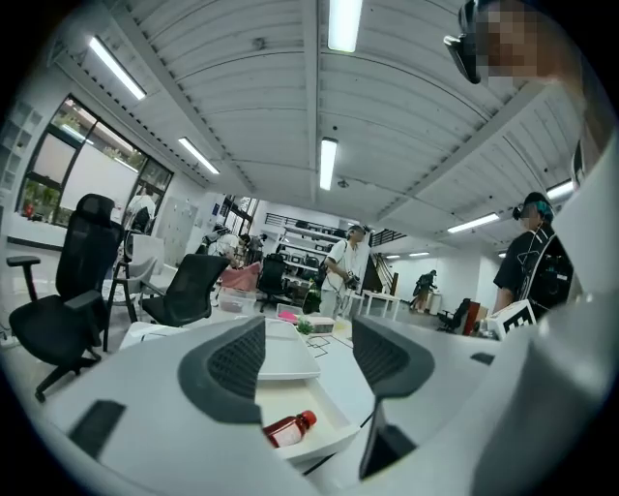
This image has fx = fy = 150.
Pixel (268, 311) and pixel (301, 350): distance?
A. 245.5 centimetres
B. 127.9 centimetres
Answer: A. 245.5 centimetres
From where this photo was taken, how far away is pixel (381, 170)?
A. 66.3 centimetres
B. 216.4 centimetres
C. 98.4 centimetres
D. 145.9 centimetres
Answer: B. 216.4 centimetres
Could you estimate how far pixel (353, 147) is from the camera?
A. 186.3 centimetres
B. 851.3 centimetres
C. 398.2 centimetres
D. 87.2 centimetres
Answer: A. 186.3 centimetres
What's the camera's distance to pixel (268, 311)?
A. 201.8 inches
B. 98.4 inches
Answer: B. 98.4 inches
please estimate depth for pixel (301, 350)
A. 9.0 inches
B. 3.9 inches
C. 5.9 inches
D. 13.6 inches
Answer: D. 13.6 inches
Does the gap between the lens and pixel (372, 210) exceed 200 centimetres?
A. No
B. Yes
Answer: B. Yes
